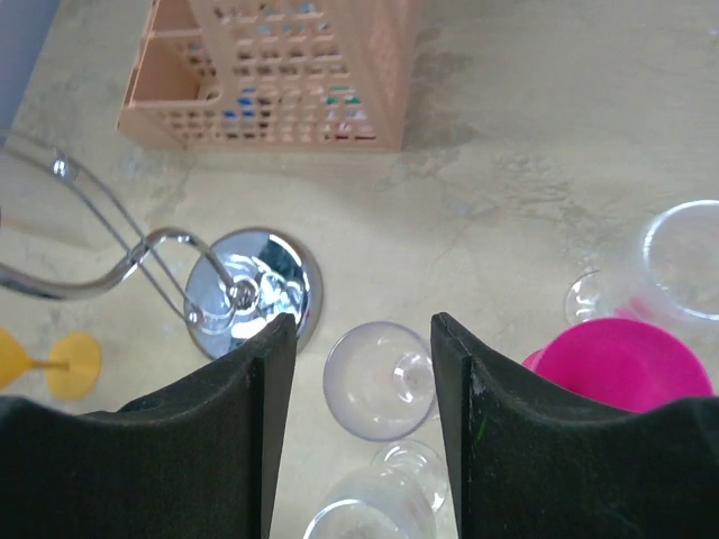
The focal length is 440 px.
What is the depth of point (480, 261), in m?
0.407
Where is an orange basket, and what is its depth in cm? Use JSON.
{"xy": [233, 73], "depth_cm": 35.7}
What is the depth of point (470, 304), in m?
0.401
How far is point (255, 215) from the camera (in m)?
0.474
